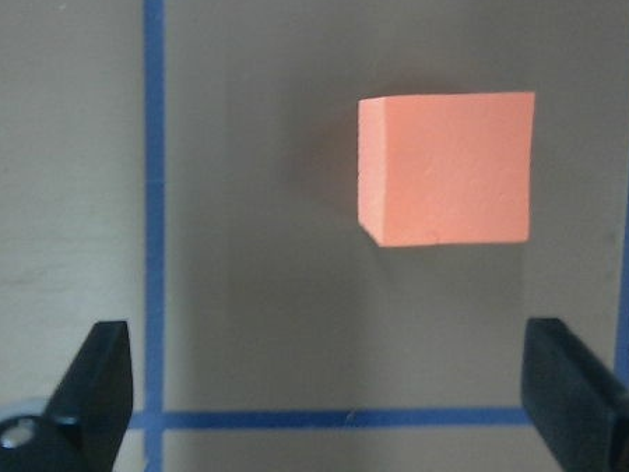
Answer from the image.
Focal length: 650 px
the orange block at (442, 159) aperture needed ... 0.077 metres.
